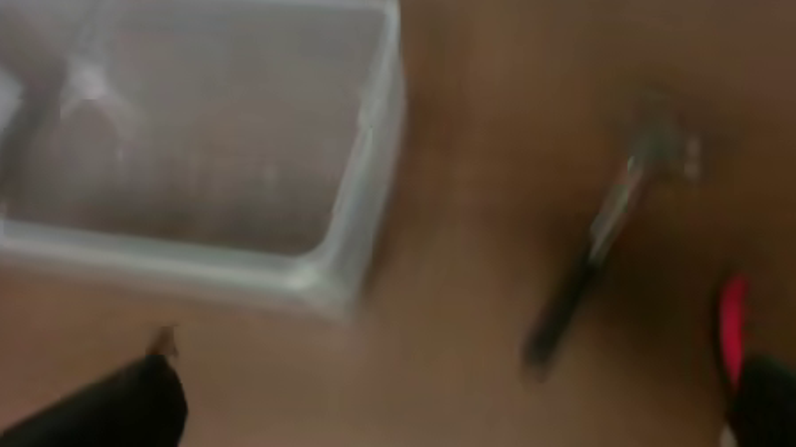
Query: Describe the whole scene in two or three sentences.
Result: A clear plastic container sits at the upper left of a brown surface, with some indistinct items in or behind it. To the right lies a tool with a dark handle and a metallic head, and near the right edge there is a bright pinkish-red object. Dark gripper fingertips show in the two lower corners.
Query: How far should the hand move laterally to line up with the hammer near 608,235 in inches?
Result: 3.8 to the right
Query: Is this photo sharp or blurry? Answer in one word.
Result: Blurry
